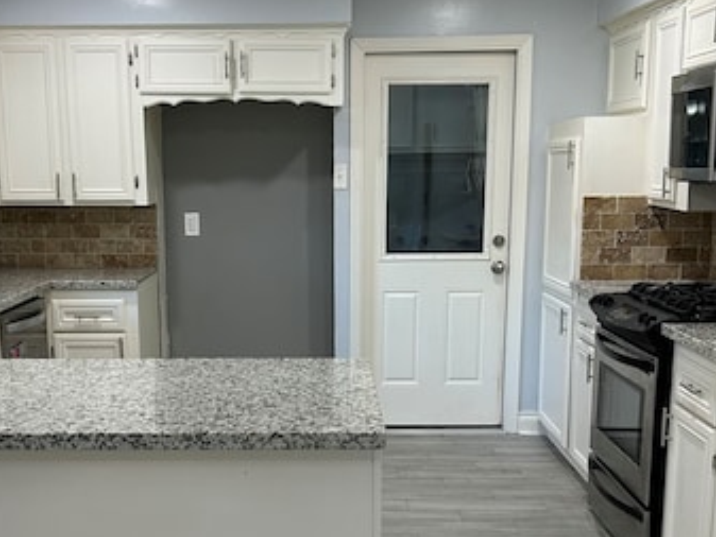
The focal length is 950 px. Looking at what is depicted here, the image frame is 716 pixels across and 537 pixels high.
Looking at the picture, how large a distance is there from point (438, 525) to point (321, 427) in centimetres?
202

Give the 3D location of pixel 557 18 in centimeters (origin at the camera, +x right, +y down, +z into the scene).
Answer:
(101, -127, 509)

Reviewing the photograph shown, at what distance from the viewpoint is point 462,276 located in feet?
17.2

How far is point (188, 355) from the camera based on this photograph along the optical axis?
212 inches

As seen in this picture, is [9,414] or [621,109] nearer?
[9,414]

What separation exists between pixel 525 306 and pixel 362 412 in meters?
3.24

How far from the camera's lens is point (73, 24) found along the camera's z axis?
15.1 ft

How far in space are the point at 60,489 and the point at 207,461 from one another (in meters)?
0.33

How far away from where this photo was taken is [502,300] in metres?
5.26

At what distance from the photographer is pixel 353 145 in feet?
16.7

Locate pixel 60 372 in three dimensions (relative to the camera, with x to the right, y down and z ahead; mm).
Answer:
(-784, 273, 2430)

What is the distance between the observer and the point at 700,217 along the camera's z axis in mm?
4567

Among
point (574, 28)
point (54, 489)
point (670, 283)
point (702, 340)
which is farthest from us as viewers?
point (574, 28)

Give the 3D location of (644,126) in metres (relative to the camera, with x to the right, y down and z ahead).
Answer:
(1.27, -0.62, 4.40)

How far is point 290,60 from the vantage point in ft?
15.4

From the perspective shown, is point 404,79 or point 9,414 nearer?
point 9,414

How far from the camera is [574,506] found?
407cm

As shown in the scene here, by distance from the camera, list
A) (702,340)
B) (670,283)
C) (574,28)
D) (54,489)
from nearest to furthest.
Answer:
(54,489) → (702,340) → (670,283) → (574,28)

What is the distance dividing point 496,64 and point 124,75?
6.33ft

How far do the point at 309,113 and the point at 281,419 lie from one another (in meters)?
3.47

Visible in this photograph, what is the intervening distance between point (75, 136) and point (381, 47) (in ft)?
5.36

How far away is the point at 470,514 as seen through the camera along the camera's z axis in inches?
156
